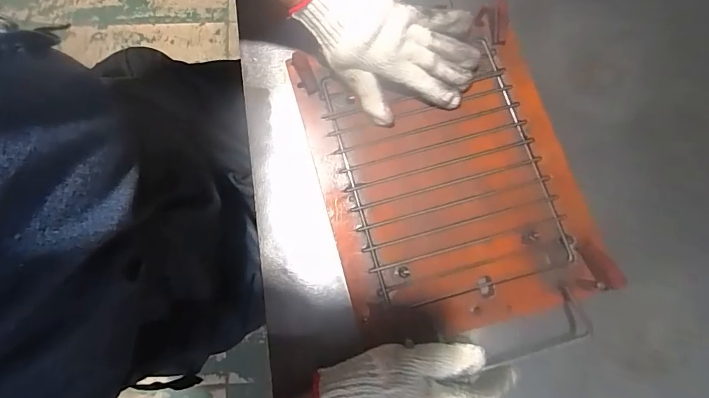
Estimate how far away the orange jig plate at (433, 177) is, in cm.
42.2
